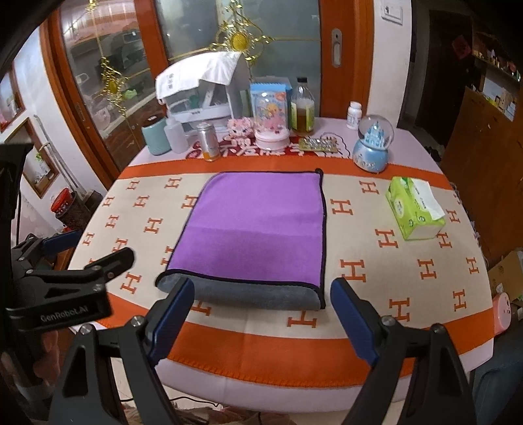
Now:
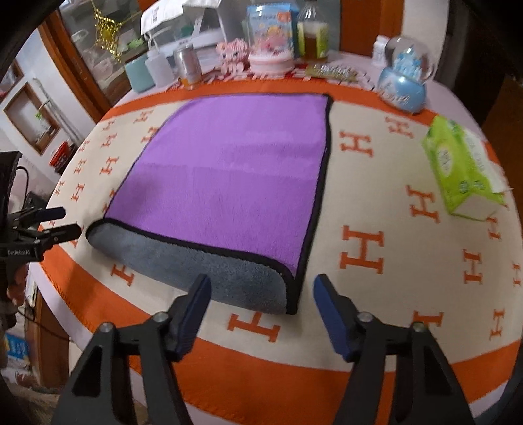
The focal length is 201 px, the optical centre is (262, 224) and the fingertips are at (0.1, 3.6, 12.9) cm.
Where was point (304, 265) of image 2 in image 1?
[323, 283]
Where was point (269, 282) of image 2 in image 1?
[308, 294]
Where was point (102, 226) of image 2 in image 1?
[171, 276]
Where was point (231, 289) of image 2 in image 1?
[288, 301]
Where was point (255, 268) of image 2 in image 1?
[298, 289]
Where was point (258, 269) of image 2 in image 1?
[300, 289]
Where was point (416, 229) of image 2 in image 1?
[384, 254]
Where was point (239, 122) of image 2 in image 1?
[264, 197]
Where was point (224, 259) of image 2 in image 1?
[279, 287]
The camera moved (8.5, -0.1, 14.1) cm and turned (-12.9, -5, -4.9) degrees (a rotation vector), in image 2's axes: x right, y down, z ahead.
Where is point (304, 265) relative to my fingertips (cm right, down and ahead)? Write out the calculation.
In image 1: (323, 283)
Lens distortion: too large to triangulate
Depth by eye ≈ 17.9 cm
Right of the camera ≈ 3.9 cm
Down from the camera ≈ 3.7 cm
Offset = (right, down, depth) − fingertips = (3.9, 3.7, 17.9) − (0.1, 3.6, 12.9) = (3.8, 0.1, 5.0) cm
If I closed now, would that point be between the fingertips? no
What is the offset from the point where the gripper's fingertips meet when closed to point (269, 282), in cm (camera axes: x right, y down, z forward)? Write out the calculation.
In image 1: (308, 294)
Lens distortion: too large to triangulate
Depth by eye ≈ 16.2 cm
Right of the camera = (x − centre x) × depth / focal length = (269 − 262) × 16.2 / 201 = 0.6 cm
Down from the camera = (y − centre y) × depth / focal length = (282 − 224) × 16.2 / 201 = 4.7 cm
Offset = (right, down, depth) − fingertips = (0.6, 4.7, 16.2) − (0.1, 3.6, 12.9) = (0.5, 1.1, 3.3) cm
If I closed now, would that point be between the fingertips? no
